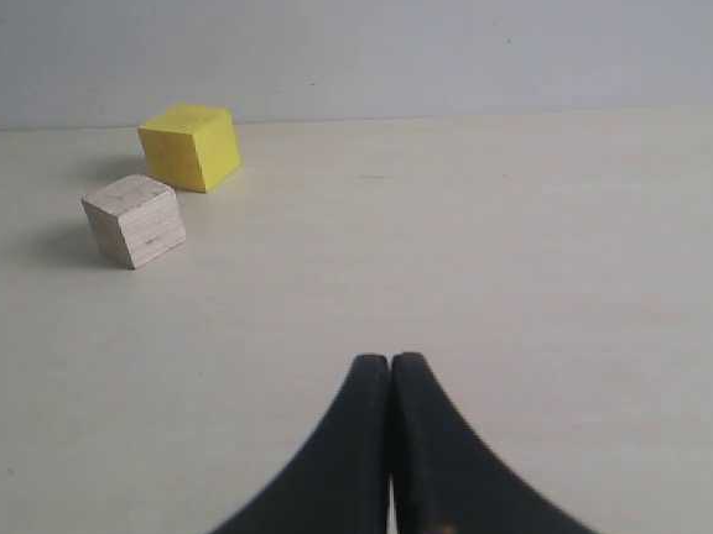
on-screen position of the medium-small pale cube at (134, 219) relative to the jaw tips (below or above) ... above
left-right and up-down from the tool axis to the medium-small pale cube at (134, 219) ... 18.2 cm to the left, then 7.9 cm down
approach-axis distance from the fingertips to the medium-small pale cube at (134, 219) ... 33.3 cm
